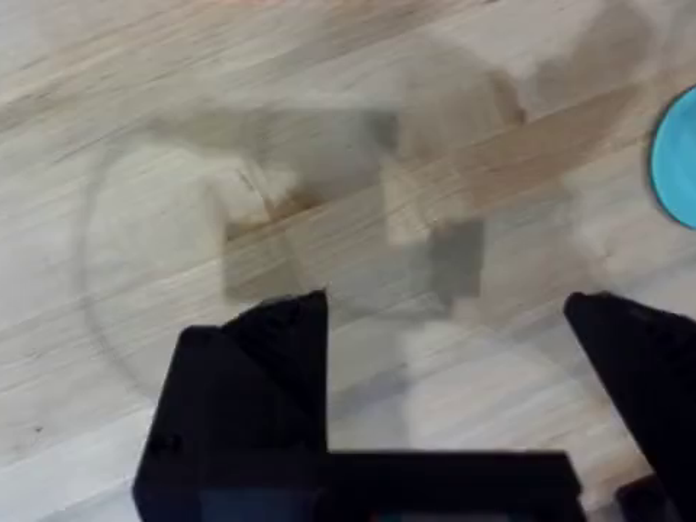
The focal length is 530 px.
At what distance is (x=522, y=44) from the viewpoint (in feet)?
1.276

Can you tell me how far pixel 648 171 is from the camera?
0.418m

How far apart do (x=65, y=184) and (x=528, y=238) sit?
13.24 inches

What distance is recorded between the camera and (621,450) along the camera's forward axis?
1.476 feet

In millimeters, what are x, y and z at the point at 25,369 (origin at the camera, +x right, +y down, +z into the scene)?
(-227, 76, 363)

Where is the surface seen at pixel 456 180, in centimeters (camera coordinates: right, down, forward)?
(8.0, -5.9, 39.5)

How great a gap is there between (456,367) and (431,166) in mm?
157

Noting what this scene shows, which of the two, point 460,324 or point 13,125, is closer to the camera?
point 13,125

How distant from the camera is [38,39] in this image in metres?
0.338

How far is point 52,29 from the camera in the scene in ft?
1.110

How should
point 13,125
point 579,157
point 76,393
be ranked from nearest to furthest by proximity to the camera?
point 13,125
point 76,393
point 579,157

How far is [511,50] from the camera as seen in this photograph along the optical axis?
15.28 inches

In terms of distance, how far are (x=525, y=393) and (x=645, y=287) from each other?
0.128m

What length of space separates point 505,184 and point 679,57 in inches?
6.44

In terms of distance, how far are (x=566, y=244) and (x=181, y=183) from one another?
292mm

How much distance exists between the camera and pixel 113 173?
0.356 meters

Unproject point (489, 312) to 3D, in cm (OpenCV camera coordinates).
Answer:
(10.9, 4.0, 41.4)

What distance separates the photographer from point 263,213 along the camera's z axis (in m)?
0.376

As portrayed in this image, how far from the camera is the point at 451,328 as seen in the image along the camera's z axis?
41.1 cm

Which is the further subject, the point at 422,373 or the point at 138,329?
the point at 422,373

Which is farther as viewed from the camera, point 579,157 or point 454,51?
point 579,157

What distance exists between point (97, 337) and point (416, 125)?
0.274m

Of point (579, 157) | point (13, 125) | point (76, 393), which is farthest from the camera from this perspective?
point (579, 157)
